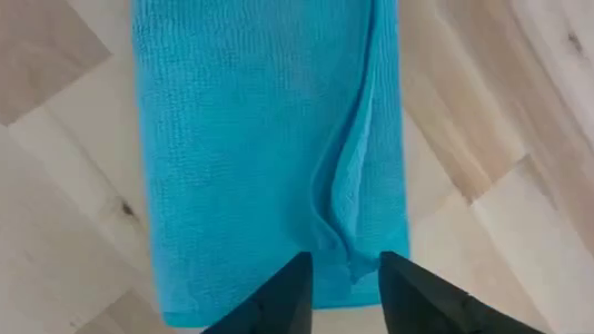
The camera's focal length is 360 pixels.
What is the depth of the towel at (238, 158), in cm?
15.2
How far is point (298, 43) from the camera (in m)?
0.146
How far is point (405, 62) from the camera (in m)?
0.167
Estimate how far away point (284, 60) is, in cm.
14.5
